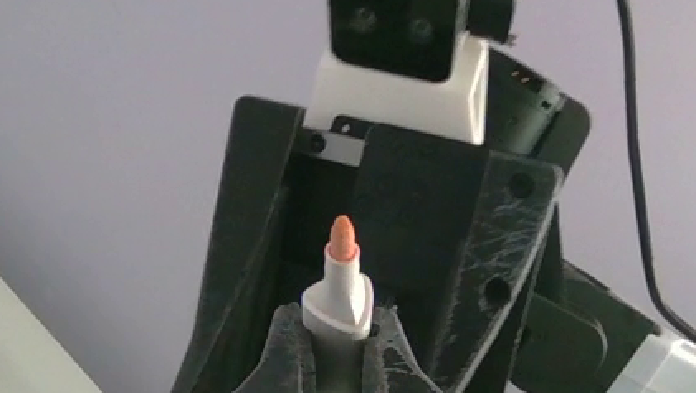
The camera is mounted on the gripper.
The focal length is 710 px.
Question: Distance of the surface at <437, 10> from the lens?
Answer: 0.210 metres

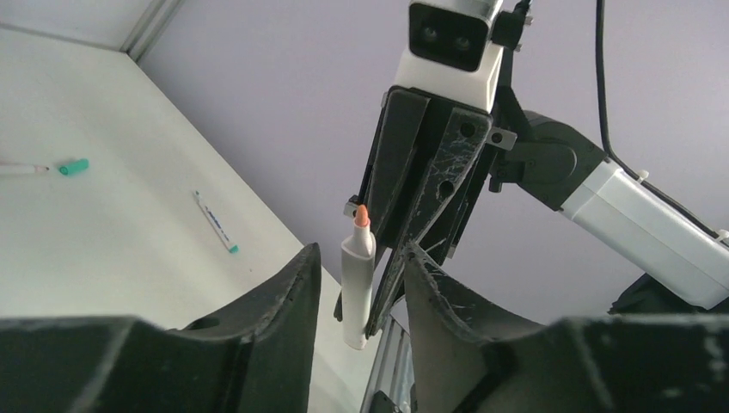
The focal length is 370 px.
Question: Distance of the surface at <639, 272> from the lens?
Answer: 0.662 metres

